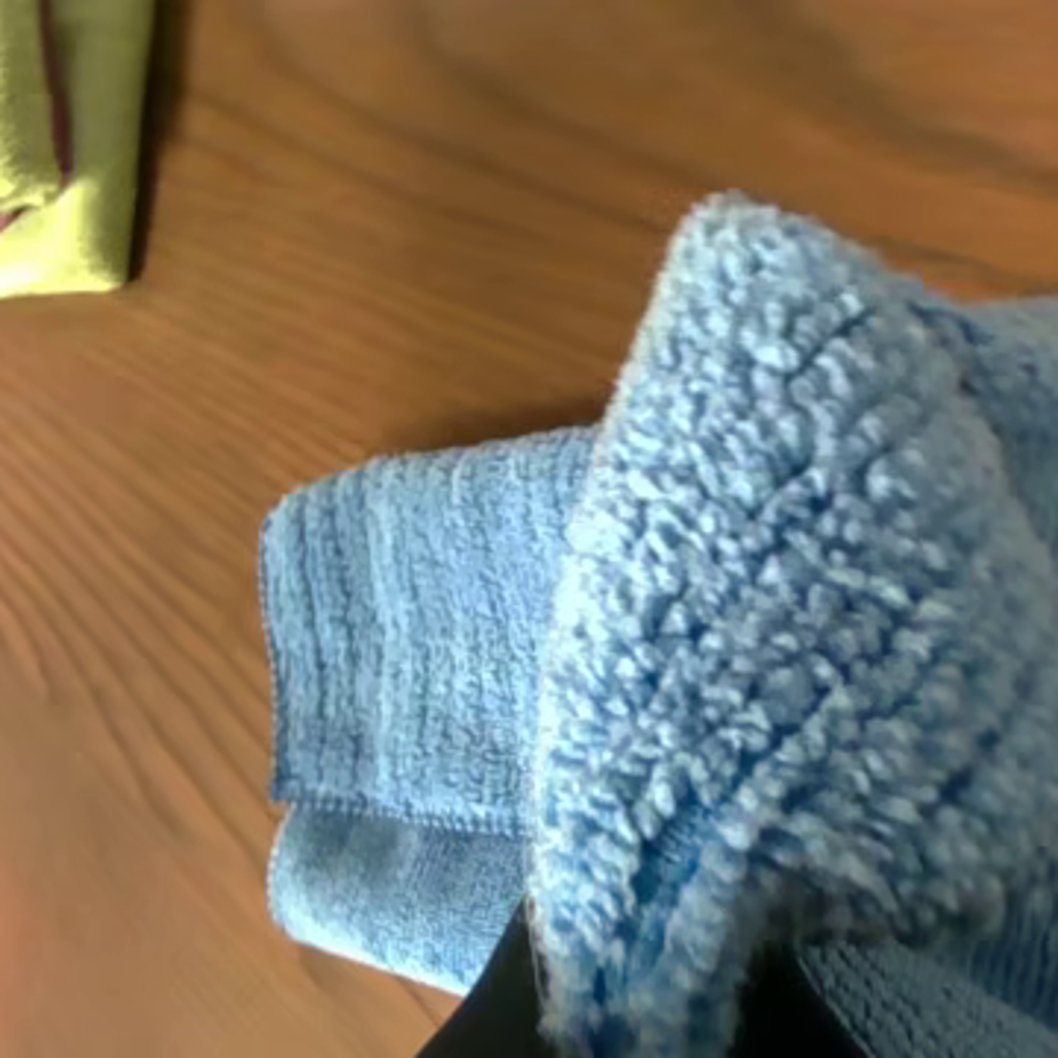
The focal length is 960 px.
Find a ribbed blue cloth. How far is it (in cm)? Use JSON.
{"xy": [415, 553], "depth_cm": 17.9}
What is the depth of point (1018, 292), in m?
0.152
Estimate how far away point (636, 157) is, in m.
0.198
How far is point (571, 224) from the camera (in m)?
0.207
